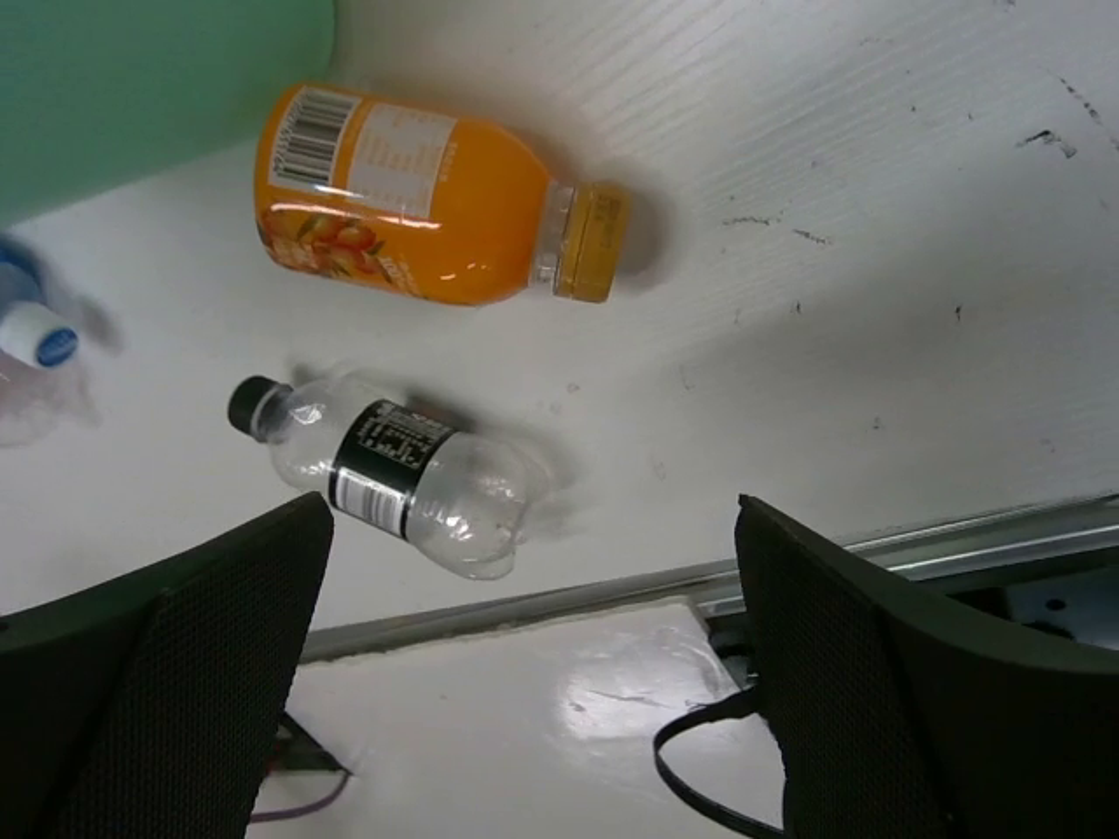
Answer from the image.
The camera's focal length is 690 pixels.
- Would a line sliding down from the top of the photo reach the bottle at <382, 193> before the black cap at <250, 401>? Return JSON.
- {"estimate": "yes"}
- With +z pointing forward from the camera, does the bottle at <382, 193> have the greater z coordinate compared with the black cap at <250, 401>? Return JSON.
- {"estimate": "no"}
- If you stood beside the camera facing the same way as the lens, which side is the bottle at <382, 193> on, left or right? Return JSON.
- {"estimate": "left"}
